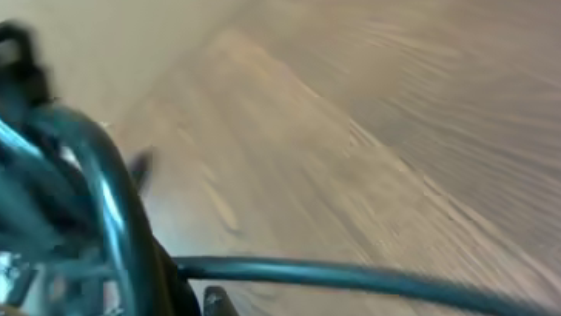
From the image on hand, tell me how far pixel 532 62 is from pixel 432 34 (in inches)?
4.85

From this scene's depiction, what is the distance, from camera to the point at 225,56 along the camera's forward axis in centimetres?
82.5

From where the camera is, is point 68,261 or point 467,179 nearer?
point 68,261

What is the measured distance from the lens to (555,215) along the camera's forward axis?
372 millimetres

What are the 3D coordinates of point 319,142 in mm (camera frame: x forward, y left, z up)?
(551, -40, 17)

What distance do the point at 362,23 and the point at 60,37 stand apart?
494mm

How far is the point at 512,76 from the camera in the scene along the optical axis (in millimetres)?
472

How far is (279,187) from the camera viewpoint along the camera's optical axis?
537 millimetres

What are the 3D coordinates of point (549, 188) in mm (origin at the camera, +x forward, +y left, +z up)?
(386, -185, -21)

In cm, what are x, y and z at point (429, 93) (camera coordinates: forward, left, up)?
(51.1, -14.1, 6.4)

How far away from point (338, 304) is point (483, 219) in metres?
0.124

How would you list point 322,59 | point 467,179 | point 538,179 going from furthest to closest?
1. point 322,59
2. point 467,179
3. point 538,179

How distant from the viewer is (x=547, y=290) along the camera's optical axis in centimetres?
34.3

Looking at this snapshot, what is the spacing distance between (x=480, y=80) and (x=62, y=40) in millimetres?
642

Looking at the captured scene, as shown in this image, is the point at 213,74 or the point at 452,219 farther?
the point at 213,74

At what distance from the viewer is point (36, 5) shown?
752mm

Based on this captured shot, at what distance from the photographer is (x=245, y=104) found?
27.00 inches

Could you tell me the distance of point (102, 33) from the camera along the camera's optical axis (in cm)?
81.6

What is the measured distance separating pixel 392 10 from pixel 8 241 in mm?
574

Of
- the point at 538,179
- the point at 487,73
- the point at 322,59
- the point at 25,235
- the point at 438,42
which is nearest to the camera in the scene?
the point at 25,235

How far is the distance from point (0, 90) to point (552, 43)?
0.458 m

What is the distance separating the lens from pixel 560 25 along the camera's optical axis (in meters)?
0.481
